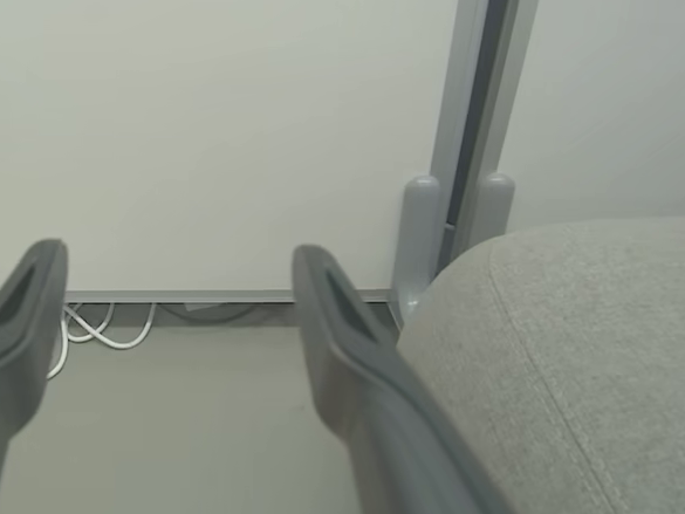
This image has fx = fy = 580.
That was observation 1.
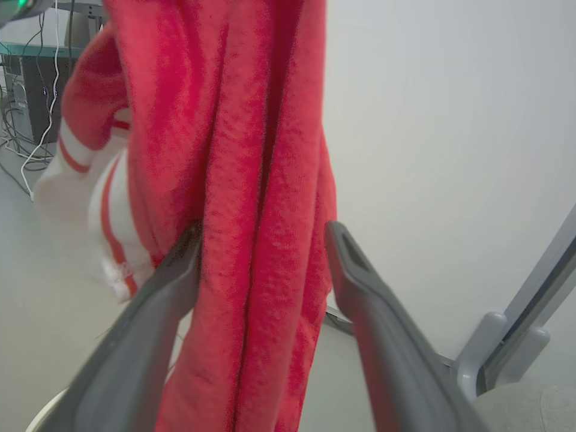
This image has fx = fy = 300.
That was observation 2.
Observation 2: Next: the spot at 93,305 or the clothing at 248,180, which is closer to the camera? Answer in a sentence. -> Between the clothing at 248,180 and the spot at 93,305, the nearer to the camera turns out to be the clothing at 248,180.
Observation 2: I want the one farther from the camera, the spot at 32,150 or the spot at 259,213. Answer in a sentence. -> Between the spot at 259,213 and the spot at 32,150, the one that lies farther from the camera is the spot at 32,150.
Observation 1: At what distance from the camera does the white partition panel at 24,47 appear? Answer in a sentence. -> From the lens, the white partition panel at 24,47 is about 0.533 meters away.
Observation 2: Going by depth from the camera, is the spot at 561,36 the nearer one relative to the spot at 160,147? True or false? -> False.
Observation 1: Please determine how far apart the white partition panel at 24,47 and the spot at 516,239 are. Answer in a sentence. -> In the real scene, the white partition panel at 24,47 and the spot at 516,239 are separated by 0.500 meters, point to point.
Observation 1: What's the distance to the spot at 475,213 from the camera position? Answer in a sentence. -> Judging by eye, the spot at 475,213 is 0.731 meters from the camera.
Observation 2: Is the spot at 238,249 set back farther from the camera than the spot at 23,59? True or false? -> False.
